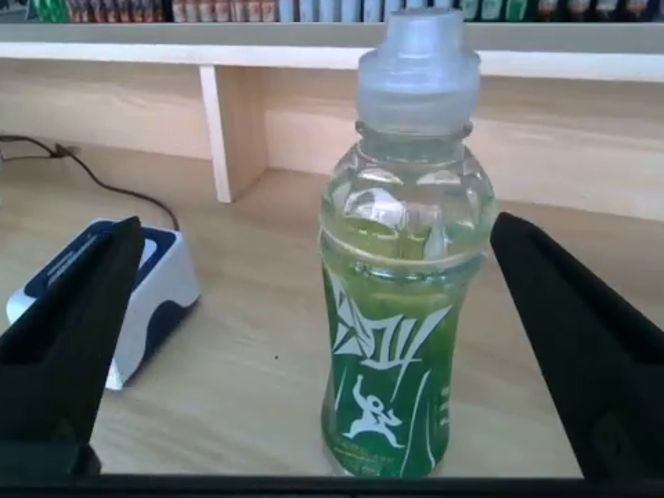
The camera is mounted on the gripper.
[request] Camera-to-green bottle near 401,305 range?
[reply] 6.5 in
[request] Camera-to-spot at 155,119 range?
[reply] 24.4 in
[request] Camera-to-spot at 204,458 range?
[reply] 10.5 in
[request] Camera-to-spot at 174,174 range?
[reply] 23.1 in
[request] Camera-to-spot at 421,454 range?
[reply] 9.0 in
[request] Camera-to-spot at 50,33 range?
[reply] 23.3 in
